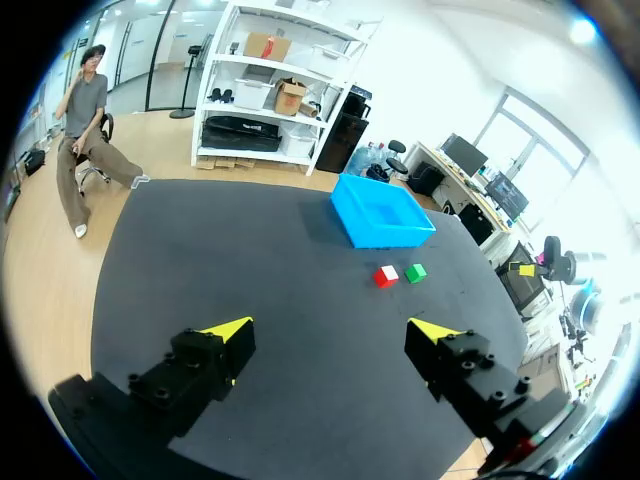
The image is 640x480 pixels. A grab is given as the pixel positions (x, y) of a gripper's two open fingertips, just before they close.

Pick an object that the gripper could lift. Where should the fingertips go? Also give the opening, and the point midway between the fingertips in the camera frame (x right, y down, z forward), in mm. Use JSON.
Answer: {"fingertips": [[405, 268], [416, 285]], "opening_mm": 46, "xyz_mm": [176, 70, 426]}

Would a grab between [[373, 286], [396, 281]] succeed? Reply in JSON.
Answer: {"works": true}

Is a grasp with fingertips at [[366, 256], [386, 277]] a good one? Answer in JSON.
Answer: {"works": false, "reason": "finger_hits_object"}

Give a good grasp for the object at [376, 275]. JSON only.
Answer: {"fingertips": [[373, 268], [393, 290]]}

